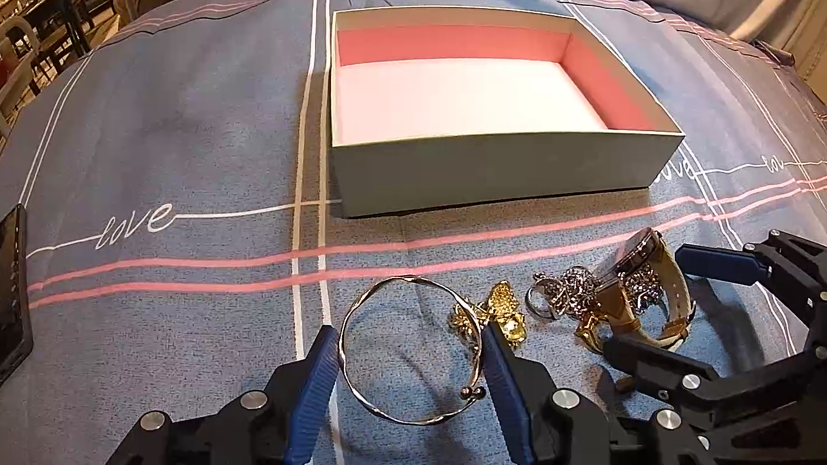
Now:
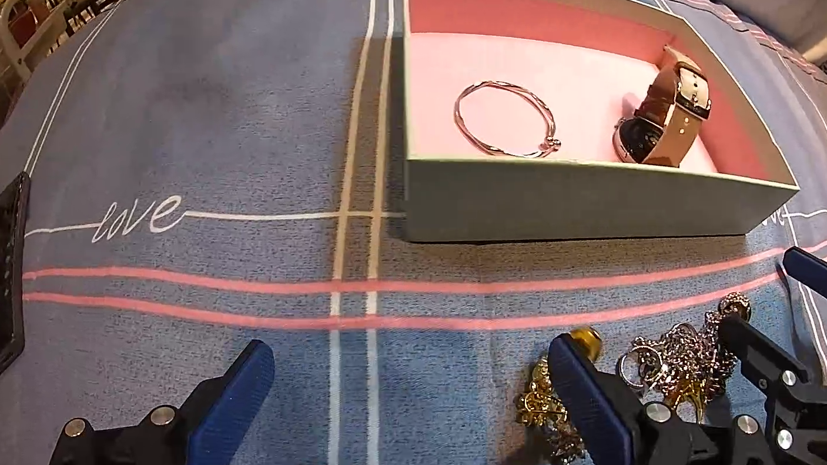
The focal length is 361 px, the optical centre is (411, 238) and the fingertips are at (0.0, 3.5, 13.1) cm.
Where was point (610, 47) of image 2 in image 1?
[518, 54]
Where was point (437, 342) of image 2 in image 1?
[373, 286]
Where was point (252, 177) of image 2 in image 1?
[226, 186]
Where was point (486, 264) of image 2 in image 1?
[407, 228]
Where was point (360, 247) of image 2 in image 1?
[311, 226]
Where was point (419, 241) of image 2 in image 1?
[355, 217]
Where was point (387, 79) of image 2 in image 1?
[325, 102]
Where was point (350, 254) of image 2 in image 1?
[304, 231]
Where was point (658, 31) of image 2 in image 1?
[557, 33]
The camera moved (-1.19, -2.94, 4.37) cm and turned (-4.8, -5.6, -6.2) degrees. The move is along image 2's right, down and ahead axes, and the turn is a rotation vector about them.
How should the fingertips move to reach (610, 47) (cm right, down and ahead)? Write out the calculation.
In image 1: (518, 54)
Lens distortion: too large to triangulate
Depth by eye ≈ 20.0 cm
Right of the camera ≈ 14.1 cm
Down from the camera ≈ -13.4 cm
Offset = (right, down, depth) − fingertips = (14.1, -13.4, 20.0) − (0.0, 3.5, 13.1) = (14.1, -16.9, 6.9) cm
If I closed now, would that point be between the fingertips? no
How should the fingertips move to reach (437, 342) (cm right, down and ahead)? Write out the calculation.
In image 1: (373, 286)
Lens distortion: small
Without the rotation = (373, 286) rotated by (4.8, 5.6, 6.2) degrees = (405, 253)
Shift in y = 253 − 342 = -89 px
Pixels from centre = 253 − 238 = 15 px
Depth = (focal length × move down − pixels from centre × move ahead) ÷ shift = (361 × (-2.94) − 15 × 4.37) ÷ (-89) = (-1061.34 − 65.55) ÷ (-89) = -1126.89 ÷ (-89) = 12.7 cm
Right of the camera = (x − centre x) × depth ÷ focal length = (437 − 411) × 12.7 ÷ 361 = 0.9 cm
Down from the camera = (y − centre y) × depth ÷ focal length = (342 − 238) × 12.7 ÷ 361 = 3.7 cm
Offset = (right, down, depth) − fingertips = (0.9, 3.7, 12.7) − (0.0, 3.5, 13.1) = (0.9, 0.2, -0.4) cm
If I closed now, would that point be between the fingertips? yes
